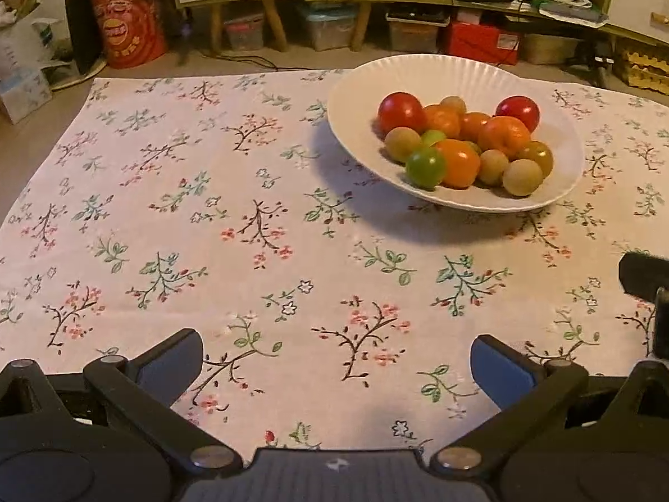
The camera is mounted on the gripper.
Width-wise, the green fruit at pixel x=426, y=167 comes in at 1 inch.
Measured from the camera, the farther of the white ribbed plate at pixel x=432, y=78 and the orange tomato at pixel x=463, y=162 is the white ribbed plate.
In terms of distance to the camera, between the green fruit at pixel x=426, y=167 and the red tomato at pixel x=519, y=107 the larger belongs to the red tomato.
